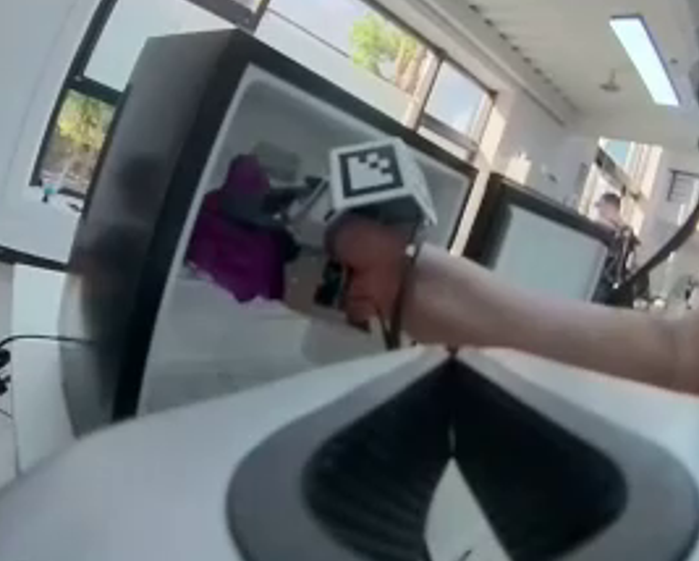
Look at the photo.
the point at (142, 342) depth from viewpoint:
32 cm.
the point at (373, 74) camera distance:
295 cm.
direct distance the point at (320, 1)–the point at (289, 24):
31 cm.
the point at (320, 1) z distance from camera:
246 cm.
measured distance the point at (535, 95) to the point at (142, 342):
415 cm.
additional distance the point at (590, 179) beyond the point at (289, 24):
99 cm.
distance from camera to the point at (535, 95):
341 cm.
